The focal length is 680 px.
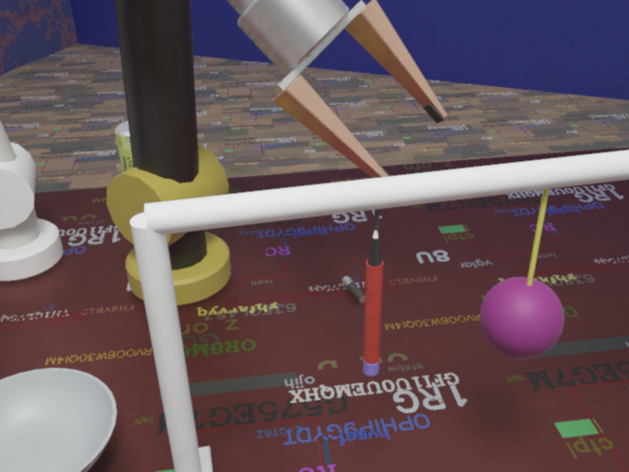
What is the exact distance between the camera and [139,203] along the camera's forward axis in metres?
0.724

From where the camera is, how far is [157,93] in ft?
2.189

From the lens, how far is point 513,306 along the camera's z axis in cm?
45.5

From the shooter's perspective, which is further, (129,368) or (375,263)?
(129,368)

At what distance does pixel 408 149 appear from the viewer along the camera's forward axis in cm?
268.9

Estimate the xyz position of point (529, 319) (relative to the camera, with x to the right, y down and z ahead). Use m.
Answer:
(0.142, 0.055, 0.450)

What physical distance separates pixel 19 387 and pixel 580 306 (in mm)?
594

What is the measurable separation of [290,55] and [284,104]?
4.0 cm

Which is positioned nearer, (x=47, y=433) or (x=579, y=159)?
(x=579, y=159)

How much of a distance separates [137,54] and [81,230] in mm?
361

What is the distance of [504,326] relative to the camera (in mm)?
457

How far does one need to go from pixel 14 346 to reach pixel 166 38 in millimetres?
363

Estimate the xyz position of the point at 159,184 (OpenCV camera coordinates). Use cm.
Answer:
(-16.2, -5.3, 71.0)

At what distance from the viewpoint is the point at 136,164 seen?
28.54 inches

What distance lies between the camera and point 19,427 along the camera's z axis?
617mm

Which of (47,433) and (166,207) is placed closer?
(166,207)

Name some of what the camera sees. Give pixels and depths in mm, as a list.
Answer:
- pen (373, 308): 439 mm
- battery (354, 289): 786 mm
- ball (521, 317): 451 mm

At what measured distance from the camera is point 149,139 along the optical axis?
0.695 meters
